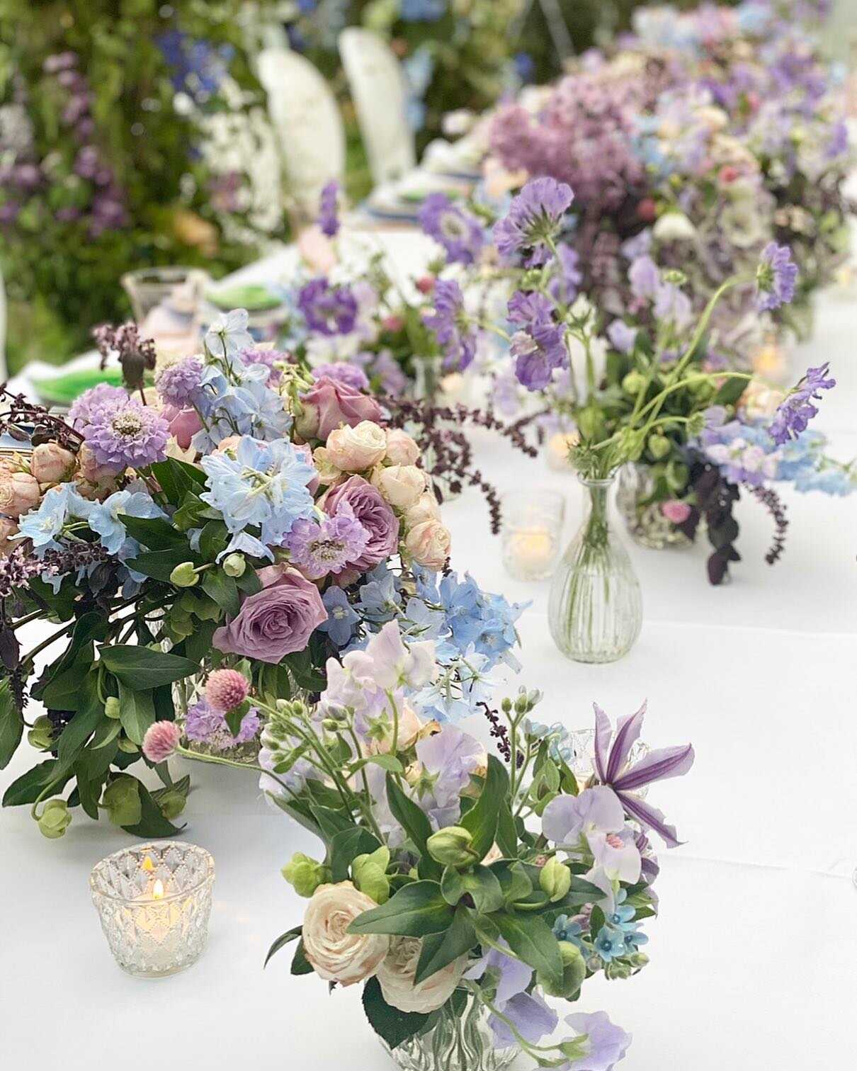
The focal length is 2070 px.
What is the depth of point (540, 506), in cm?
163.7
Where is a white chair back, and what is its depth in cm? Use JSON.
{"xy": [303, 125], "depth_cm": 349.9}
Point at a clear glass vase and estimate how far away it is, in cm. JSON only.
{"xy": [595, 588], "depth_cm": 145.7}
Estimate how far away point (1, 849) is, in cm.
124.8
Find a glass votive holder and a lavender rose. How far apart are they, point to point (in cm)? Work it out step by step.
Glass votive holder: at (154, 905), depth ≈ 111.4 cm
Lavender rose: at (274, 618), depth ≈ 119.8 cm
Difference in the image plane ≈ 16.2 cm
Depth difference = 119.8 - 111.4 = 8.4 cm
Distance = √(difference in the image plane² + depth difference²) = √(16.2² + 8.4²) = 18.2 cm
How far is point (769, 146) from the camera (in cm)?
224.4
